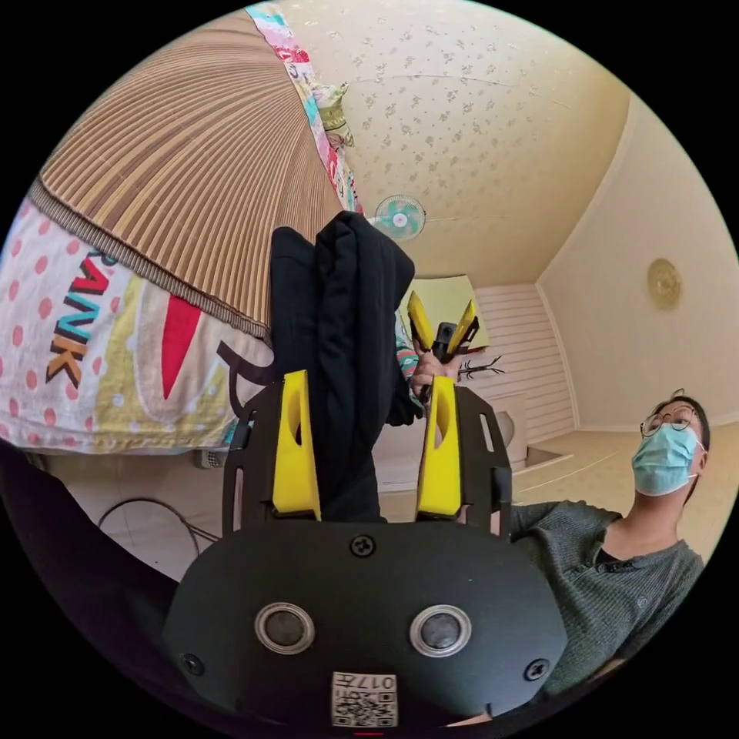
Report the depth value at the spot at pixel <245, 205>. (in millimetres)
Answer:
Depth: 170 mm.
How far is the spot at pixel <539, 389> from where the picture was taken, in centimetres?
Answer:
Around 237.5 cm.
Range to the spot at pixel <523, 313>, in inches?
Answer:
Depth: 100.3 in.
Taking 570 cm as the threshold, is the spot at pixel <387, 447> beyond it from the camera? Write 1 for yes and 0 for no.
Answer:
0
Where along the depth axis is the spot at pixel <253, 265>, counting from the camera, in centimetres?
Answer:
It's 18.8 cm away.
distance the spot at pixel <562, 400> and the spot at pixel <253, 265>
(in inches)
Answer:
It's about 138.4 in.
